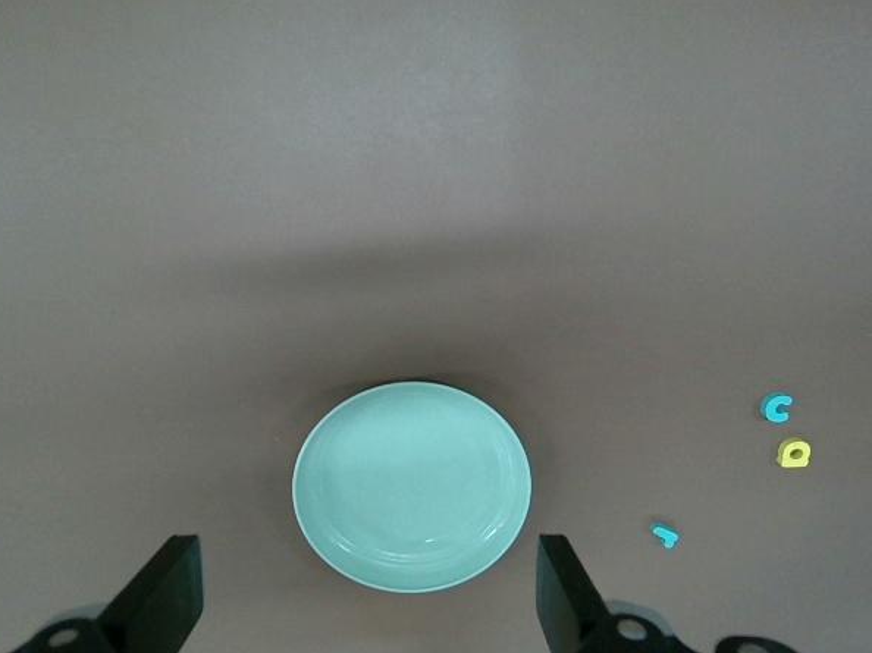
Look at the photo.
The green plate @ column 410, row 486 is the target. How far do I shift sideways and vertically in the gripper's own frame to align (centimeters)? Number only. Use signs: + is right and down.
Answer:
(+1.3, +10.0)
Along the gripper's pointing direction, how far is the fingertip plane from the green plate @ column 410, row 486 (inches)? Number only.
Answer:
12.6
